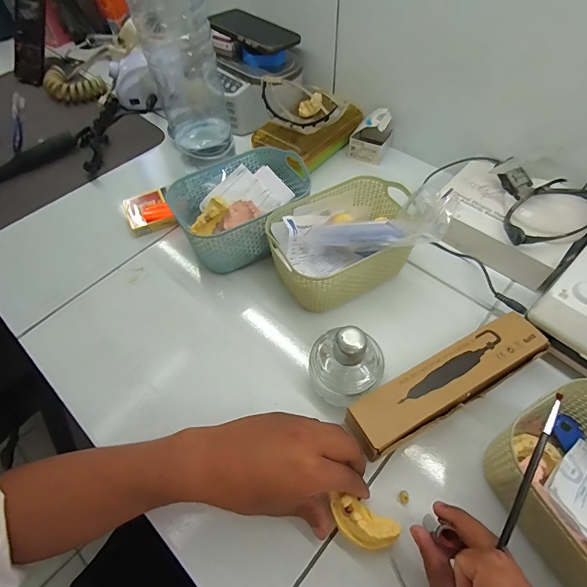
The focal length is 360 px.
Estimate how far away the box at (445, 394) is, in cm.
36.4
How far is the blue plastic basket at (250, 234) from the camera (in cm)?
48.1
